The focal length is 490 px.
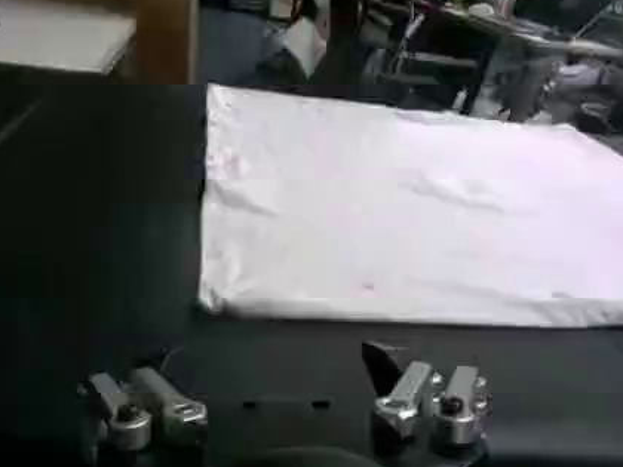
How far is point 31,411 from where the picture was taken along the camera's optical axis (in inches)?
9.26

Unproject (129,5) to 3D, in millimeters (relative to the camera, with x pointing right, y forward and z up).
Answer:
(-488, 1266, 614)

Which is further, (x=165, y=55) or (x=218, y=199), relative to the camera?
(x=165, y=55)

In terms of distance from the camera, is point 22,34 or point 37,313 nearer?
point 37,313

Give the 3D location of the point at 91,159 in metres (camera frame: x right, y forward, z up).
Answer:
(-0.232, 0.491, 0.078)

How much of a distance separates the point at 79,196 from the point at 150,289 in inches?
5.90

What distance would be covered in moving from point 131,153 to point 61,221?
0.156 meters

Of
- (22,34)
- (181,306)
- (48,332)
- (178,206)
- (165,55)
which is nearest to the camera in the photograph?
(48,332)

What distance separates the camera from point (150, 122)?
0.602 metres

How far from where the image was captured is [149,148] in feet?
1.758

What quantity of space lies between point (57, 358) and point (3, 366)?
0.028 metres

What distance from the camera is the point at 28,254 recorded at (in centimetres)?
34.2

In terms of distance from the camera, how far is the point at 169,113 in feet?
2.077

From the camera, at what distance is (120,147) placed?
0.527m

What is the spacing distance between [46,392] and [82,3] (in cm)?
136.8

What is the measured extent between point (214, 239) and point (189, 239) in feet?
0.070

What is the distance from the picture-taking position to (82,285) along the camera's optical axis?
0.327 metres

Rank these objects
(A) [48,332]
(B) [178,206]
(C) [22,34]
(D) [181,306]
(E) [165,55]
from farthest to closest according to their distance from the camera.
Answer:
(E) [165,55]
(C) [22,34]
(B) [178,206]
(D) [181,306]
(A) [48,332]

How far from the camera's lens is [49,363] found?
26.3 cm

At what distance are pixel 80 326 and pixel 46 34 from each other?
908 mm

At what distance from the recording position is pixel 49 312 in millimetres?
299

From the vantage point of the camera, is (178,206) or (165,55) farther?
(165,55)

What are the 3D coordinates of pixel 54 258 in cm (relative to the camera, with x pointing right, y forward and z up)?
(-19.2, 34.4, -1.9)
